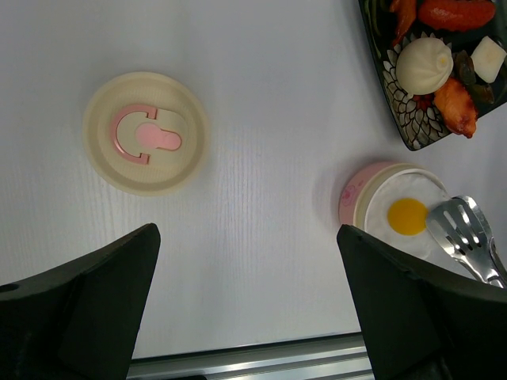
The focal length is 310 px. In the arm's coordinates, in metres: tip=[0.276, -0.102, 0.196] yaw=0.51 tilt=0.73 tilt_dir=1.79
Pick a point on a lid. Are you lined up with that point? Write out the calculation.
Lid: at (145, 123)
Where the gripper would land if lowered vertically: (209, 181)
Offset right in the picture ~ -0.060 m
Offset up in the picture ~ 0.059 m
Picture right, in the arm's axes = (cos(yaw), sin(yaw)) = (cos(0.51), sin(0.51)) = (0.873, 0.488)
Picture up, in the arm's axes = (-sin(yaw), cos(yaw)) = (-0.488, 0.873)
Move = offset right * picture right + offset up * picture up = -0.060 * (0.873, 0.488) + 0.059 * (-0.488, 0.873) = (-0.081, 0.022) m
Goal = tip + move = (0.276, -0.102) + (-0.081, 0.022) = (0.195, -0.080) m
Length of the move = sqrt((-0.081)**2 + 0.022**2) = 0.084 m
Lined up (within 0.02 m)? 0.084 >= 0.02, so no
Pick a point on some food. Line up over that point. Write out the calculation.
Food: at (455, 104)
Where the gripper would land if lowered vertically: (209, 181)
Offset right in the picture ~ 0.271 m
Offset up in the picture ~ 0.085 m
Picture right, in the arm's axes = (cos(yaw), sin(yaw)) = (cos(0.51), sin(0.51)) = (0.873, 0.488)
Picture up, in the arm's axes = (-sin(yaw), cos(yaw)) = (-0.488, 0.873)
Move = offset right * picture right + offset up * picture up = 0.271 * (0.873, 0.488) + 0.085 * (-0.488, 0.873) = (0.195, 0.206) m
Goal = tip + move = (0.276, -0.102) + (0.195, 0.206) = (0.471, 0.104) m
Length of the move = sqrt(0.195**2 + 0.206**2) = 0.284 m
Lined up before the move (within 0.02 m)? 0.284 >= 0.02, so no
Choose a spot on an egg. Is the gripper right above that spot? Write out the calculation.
Egg: at (400, 205)
Where the gripper would land if lowered vertically: (209, 181)
Offset right in the picture ~ 0.197 m
Offset up in the picture ~ -0.023 m
Picture right, in the arm's axes = (cos(yaw), sin(yaw)) = (cos(0.51), sin(0.51)) = (0.873, 0.488)
Picture up, in the arm's axes = (-sin(yaw), cos(yaw)) = (-0.488, 0.873)
Move = offset right * picture right + offset up * picture up = 0.197 * (0.873, 0.488) + (-0.023) * (-0.488, 0.873) = (0.183, 0.076) m
Goal = tip + move = (0.276, -0.102) + (0.183, 0.076) = (0.459, -0.026) m
Length of the move = sqrt(0.183**2 + 0.076**2) = 0.198 m
Lined up (within 0.02 m)? 0.198 >= 0.02, so no
